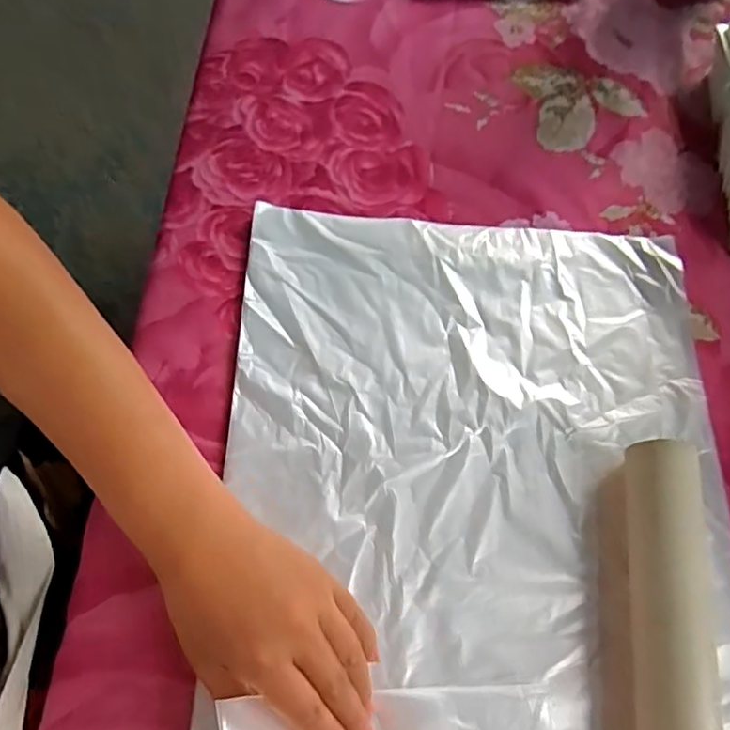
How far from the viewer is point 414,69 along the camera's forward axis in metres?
0.510

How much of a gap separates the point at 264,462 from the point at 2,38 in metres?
1.074

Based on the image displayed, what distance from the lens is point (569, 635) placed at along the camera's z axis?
0.321 m

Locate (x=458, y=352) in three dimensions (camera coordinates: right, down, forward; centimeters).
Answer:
(6.2, -0.7, 39.6)

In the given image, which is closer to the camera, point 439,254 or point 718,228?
point 439,254

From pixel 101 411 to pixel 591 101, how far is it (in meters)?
0.459

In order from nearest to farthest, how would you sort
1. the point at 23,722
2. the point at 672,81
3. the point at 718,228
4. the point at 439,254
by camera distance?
the point at 23,722, the point at 439,254, the point at 718,228, the point at 672,81

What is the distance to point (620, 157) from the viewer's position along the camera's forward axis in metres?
0.488

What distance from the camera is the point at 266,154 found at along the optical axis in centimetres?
46.3

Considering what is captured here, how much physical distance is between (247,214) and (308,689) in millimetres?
316

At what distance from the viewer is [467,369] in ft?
1.274

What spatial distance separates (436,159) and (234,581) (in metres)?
0.355

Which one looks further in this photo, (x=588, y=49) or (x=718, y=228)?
(x=588, y=49)

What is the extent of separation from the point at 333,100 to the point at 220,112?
0.090m

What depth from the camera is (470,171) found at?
0.474 meters

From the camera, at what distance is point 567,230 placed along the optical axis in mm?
451

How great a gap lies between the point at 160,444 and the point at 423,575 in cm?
16.4

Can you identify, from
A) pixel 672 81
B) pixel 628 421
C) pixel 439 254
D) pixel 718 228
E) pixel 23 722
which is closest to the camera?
pixel 23 722

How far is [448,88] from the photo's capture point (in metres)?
0.505

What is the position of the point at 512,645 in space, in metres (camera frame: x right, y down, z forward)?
(0.081, 0.155, 0.315)

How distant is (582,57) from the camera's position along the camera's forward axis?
20.87 inches

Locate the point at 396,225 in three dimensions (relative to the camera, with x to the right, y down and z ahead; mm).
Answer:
(23, -99, 438)
